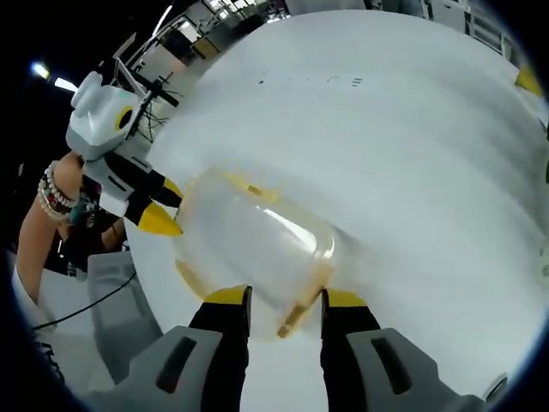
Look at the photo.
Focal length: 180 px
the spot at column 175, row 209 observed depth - 329 millimetres
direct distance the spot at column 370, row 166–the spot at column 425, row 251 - 109 millimetres
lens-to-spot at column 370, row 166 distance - 181 millimetres
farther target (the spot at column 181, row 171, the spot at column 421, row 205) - the spot at column 181, row 171
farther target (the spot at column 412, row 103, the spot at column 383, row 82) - the spot at column 383, row 82
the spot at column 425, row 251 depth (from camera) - 132 millimetres
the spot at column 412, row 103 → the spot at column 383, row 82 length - 61 millimetres
